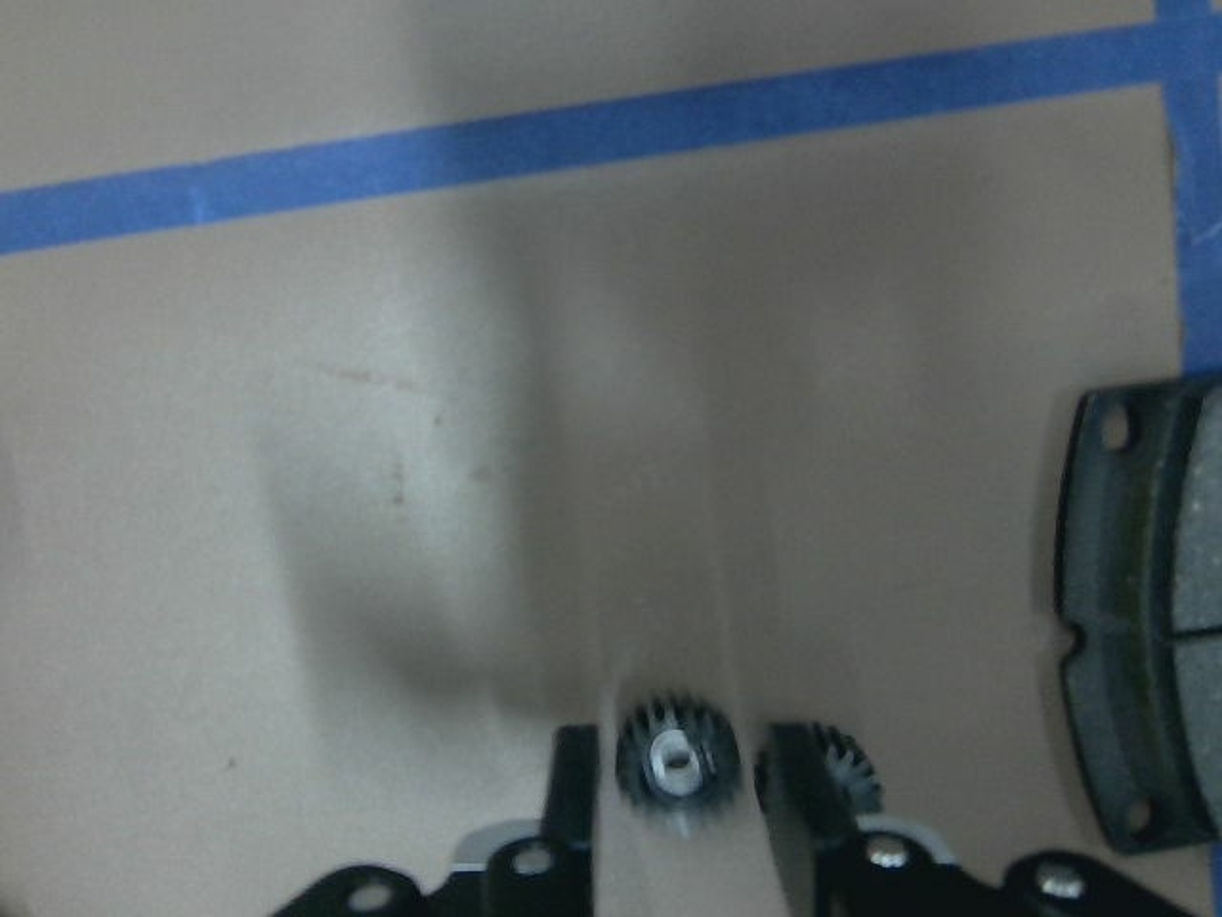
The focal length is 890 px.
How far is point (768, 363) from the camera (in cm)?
15.7
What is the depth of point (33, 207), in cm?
14.7
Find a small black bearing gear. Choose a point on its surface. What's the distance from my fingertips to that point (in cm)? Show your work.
Where the fingertips would meet: at (684, 779), depth ≈ 16.0 cm
Small black bearing gear: at (676, 753), depth ≈ 16.2 cm
Forward = object depth - fingertip depth = 16.2 - 16.0 = 0.2 cm
Right of the fingertips ≈ -0.1 cm
Down from the fingertips ≈ -0.4 cm
Total distance = √(forward² + right² + down²) = √(0.2² + (-0.1)² + (-0.4)²) = 0.5 cm
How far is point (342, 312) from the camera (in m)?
0.152
